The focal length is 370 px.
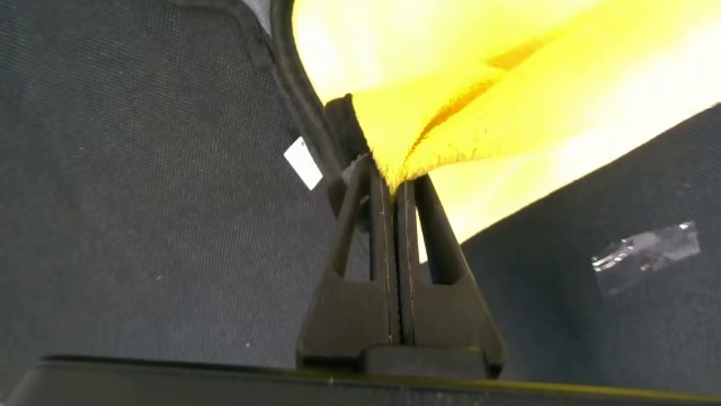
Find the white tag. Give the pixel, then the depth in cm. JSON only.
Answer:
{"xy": [301, 161], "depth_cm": 19.7}

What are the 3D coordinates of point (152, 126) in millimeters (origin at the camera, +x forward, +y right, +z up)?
(190, -105, 39)

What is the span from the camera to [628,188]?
0.21m

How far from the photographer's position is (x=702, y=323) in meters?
0.24

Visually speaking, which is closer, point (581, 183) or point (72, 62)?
point (72, 62)

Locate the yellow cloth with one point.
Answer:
[473, 102]

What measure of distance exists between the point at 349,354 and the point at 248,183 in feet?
0.47

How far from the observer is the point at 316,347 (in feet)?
0.26

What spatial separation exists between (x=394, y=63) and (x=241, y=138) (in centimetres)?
8.8

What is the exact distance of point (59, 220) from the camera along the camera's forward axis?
0.680 ft

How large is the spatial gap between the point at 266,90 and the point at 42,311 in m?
0.20

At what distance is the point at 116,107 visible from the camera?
0.19 metres

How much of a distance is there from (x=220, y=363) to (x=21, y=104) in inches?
7.39

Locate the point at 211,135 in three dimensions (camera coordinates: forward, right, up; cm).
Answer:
(19.2, -7.5, 3.5)

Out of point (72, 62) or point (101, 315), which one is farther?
point (101, 315)

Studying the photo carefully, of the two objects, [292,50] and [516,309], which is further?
[516,309]

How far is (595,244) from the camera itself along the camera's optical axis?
21.9 cm

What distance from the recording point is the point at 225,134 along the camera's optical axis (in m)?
0.19

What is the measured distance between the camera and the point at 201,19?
0.564 feet
